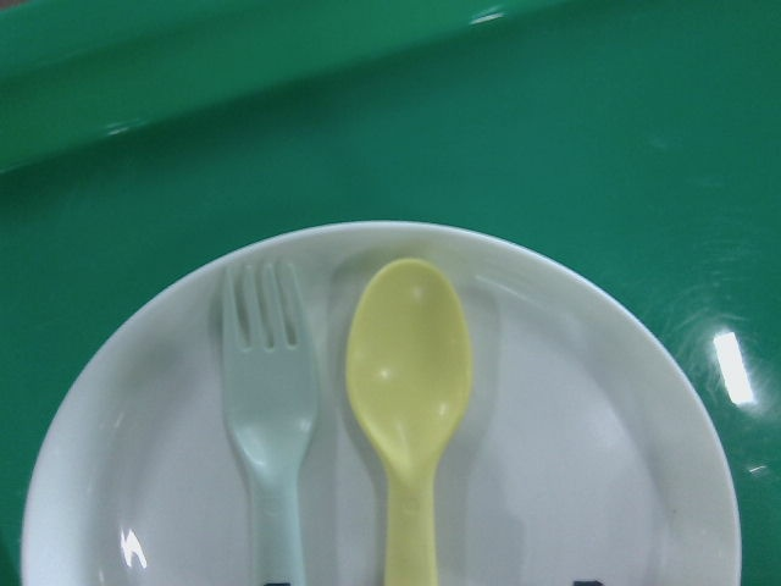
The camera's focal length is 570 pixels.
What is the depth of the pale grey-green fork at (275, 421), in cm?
15.8
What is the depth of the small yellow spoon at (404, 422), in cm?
15.2
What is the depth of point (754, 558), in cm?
16.9
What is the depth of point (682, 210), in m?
0.17
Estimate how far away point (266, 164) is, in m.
0.16
